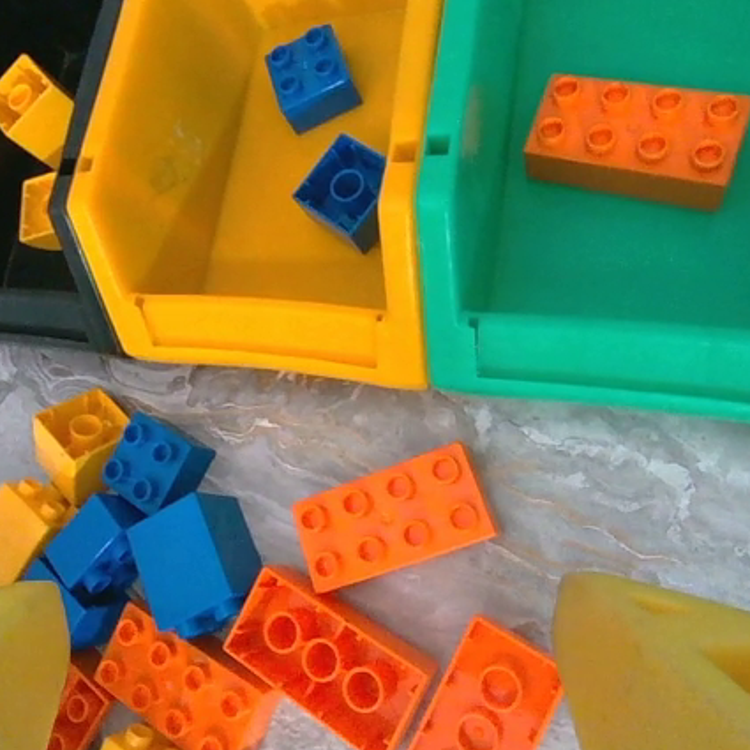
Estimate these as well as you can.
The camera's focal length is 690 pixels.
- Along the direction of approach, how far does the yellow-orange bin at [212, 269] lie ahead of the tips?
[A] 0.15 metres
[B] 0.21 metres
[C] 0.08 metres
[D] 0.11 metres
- B
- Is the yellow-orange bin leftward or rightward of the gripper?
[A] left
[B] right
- A
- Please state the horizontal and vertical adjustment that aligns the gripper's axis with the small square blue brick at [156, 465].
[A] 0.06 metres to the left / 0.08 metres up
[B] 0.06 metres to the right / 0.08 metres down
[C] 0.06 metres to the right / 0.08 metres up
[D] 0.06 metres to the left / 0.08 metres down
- D
